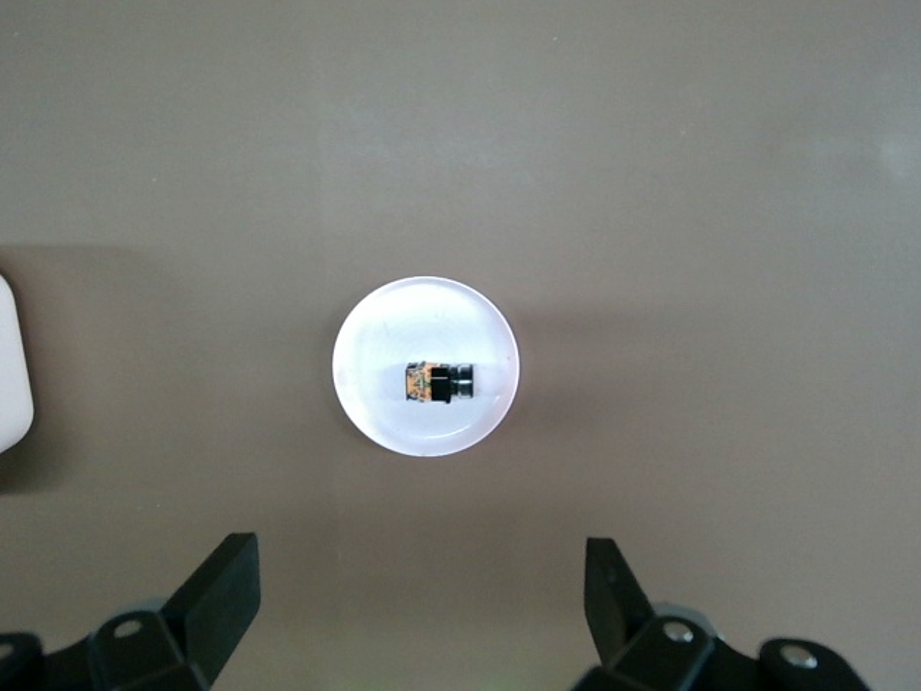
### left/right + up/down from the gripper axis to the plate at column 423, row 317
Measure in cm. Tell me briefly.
Move the gripper 2.6 cm left and 4.4 cm up.

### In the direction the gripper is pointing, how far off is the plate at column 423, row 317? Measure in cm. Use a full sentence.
The approach depth from the fingertips to the plate at column 423, row 317 is about 40.6 cm.

